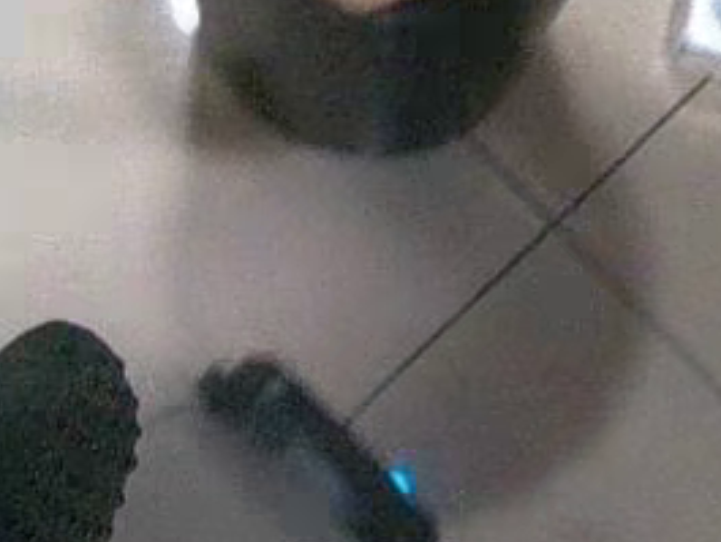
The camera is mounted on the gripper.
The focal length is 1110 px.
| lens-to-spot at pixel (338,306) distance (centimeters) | 60.3 |
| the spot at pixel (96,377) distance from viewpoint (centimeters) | 9.5 |
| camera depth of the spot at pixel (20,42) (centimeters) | 62.7 |
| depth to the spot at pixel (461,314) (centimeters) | 60.8 |
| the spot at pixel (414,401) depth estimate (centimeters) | 59.3 |
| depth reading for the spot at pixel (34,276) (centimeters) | 59.6 |
